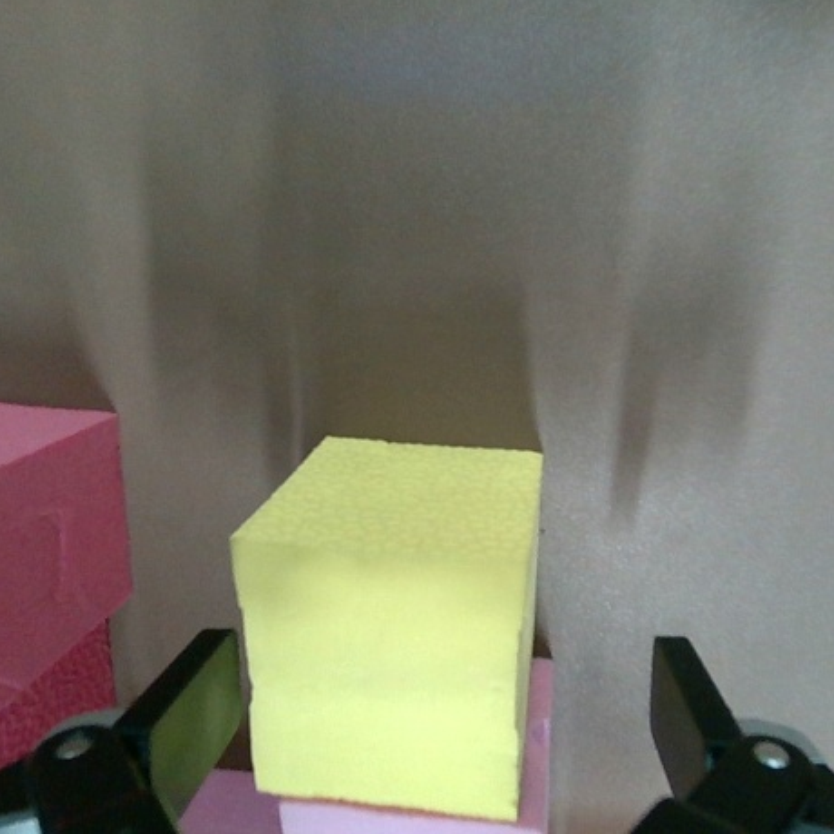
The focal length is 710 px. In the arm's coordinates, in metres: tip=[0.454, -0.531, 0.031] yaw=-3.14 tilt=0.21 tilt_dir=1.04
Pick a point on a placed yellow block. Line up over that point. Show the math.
Placed yellow block: pixel (396, 626)
Where the gripper would land: (447, 672)
Gap right in the image ≈ -0.006 m
Gap up in the image ≈ 0.025 m
Image right, in the arm's axes = (cos(yaw), sin(yaw)) = (cos(-3.14), sin(-3.14)) = (-1.000, -0.002)
Image up, in the arm's axes = (-sin(yaw), cos(yaw)) = (0.002, -1.000)
Move = gap right × image right + gap up × image up = -0.006 × (-1.000, -0.002) + 0.025 × (0.002, -1.000) = (0.006, -0.025) m
Target = tip + move = (0.454, -0.531) + (0.006, -0.025) = (0.460, -0.556) m
Length of the move = √(0.006² + (-0.025)²) = 0.026 m
Already lined up (within 0.02 m)? 0.026 ≥ 0.02, so no
